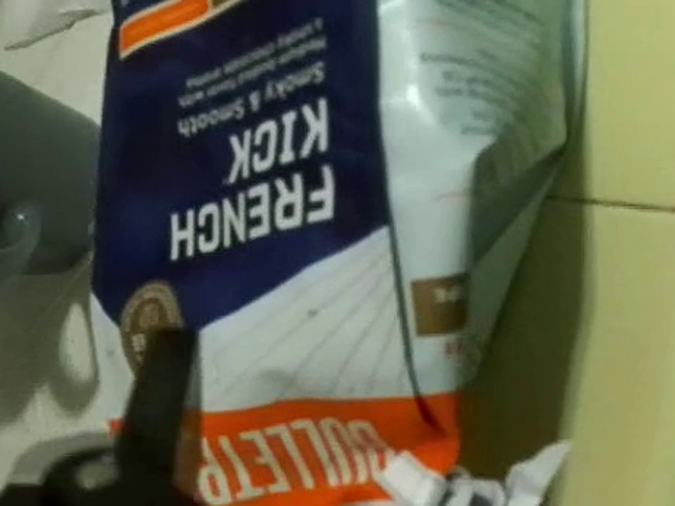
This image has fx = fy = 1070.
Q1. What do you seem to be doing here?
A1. I seem to be reaching towards a printed bag, perhaps to pick it up.

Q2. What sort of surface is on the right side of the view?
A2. A smooth, pale yellowish surface

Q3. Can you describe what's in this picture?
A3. A blurry close-up shows an upside-down navy, white and orange bag with printed lettering, next to a pale yellowish surface, with a dark object at the lower left.

Q4. Which is the more faraway one, the point at (90, 0) or the French Kick bag seen at (336, 148)? Answer in a sentence.
A4. Comparing the point at (90, 0) with the French Kick bag seen at (336, 148), the object at greater depth is the point at (90, 0).

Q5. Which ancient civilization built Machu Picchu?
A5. Machu Picchu was built by the Inca.

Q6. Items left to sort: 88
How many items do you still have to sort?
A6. I still have 88 items to sort.

